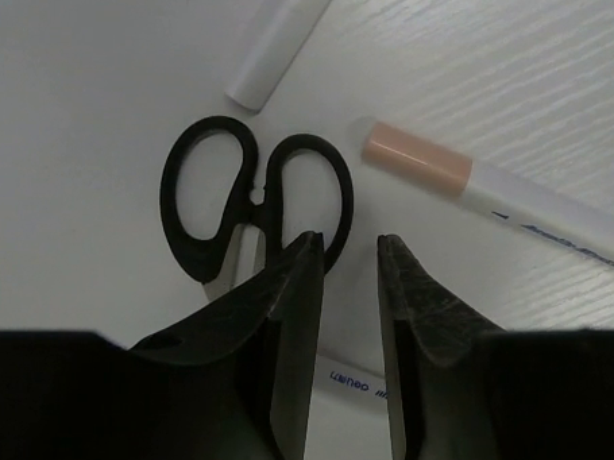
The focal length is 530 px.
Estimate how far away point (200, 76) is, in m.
0.153
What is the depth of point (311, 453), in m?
0.169
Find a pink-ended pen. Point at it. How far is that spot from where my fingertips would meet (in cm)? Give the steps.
Where the fingertips would meet: at (346, 243), depth ≈ 14.9 cm
Pink-ended pen: at (485, 188), depth ≈ 14.5 cm
Ahead = object depth − fingertip depth = 14.5 − 14.9 = -0.4 cm
Right of the fingertips ≈ 3.8 cm
Down from the fingertips ≈ -1.6 cm
Distance = √(ahead² + right² + down²) = √((-0.4)² + 3.8² + (-1.6)²) = 4.1 cm
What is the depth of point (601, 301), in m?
0.154
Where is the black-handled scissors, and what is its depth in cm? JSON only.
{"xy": [199, 258], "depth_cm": 15.8}
